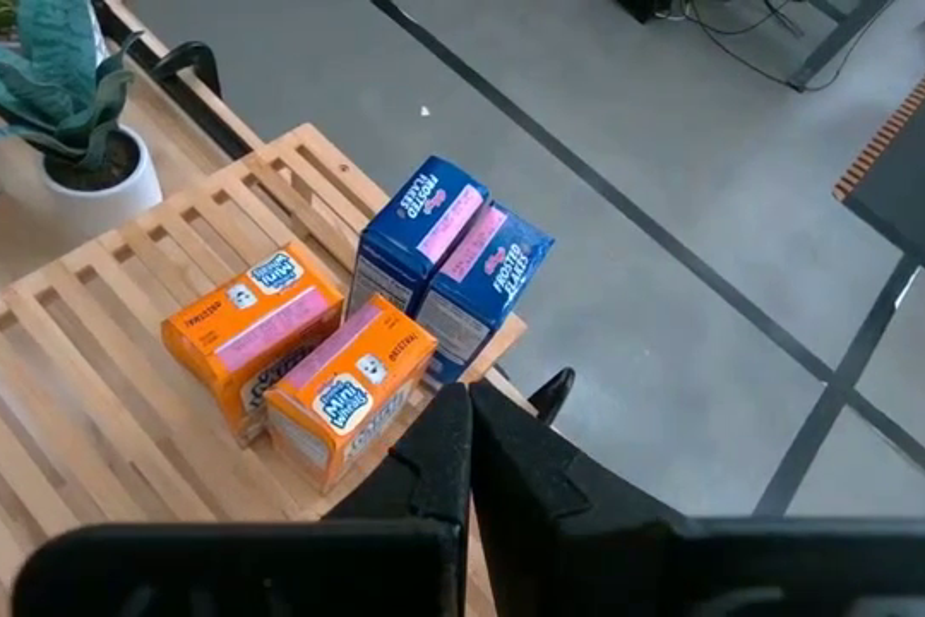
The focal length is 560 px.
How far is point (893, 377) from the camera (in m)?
1.81
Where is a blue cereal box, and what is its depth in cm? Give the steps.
Position in the image: (415, 230)
Endpoints: (372, 221), (440, 264)
Size in the image = √((440 - 372)² + (264 - 221)²) = 80 px
Real size ≈ 4.2 cm
Distance = focal length × real size / size in the image = 560 × 4.2 / 80 = 29.4 cm
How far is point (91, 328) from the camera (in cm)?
35.8
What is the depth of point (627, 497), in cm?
6.2
